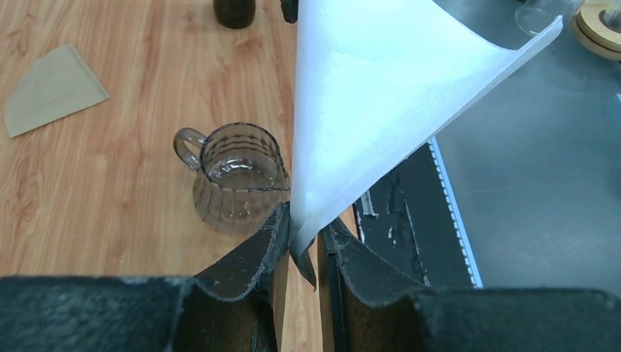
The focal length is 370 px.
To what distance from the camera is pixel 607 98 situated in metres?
0.584

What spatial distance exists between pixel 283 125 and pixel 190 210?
0.526 ft

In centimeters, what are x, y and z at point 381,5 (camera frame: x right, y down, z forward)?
(2.6, -6.1, 13.1)

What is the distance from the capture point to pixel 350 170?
0.125 m

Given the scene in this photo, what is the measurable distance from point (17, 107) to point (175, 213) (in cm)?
24.6

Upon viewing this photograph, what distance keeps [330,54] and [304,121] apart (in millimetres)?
26

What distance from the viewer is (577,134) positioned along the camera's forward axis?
1.772 feet

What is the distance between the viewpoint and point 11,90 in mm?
455

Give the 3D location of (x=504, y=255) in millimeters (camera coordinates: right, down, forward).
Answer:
(229, 93, 435)

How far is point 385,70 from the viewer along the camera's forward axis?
0.131 meters

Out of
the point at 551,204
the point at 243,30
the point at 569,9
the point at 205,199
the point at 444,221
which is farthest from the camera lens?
the point at 569,9

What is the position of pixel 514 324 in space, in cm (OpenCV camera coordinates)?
(1.7, 1.3, 3.1)

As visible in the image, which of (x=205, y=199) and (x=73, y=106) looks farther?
(x=73, y=106)

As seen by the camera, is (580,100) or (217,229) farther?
(580,100)

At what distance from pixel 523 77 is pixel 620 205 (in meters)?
0.230

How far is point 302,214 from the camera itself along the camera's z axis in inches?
4.86

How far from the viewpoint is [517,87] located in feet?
1.869

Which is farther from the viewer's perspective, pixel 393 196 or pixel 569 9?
pixel 569 9

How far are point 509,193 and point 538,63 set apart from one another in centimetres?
27.1

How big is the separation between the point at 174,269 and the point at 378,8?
0.341 m

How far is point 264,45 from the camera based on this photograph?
0.549 meters

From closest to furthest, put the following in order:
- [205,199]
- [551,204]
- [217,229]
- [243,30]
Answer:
[205,199]
[217,229]
[551,204]
[243,30]

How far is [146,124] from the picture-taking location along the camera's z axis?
0.460 metres
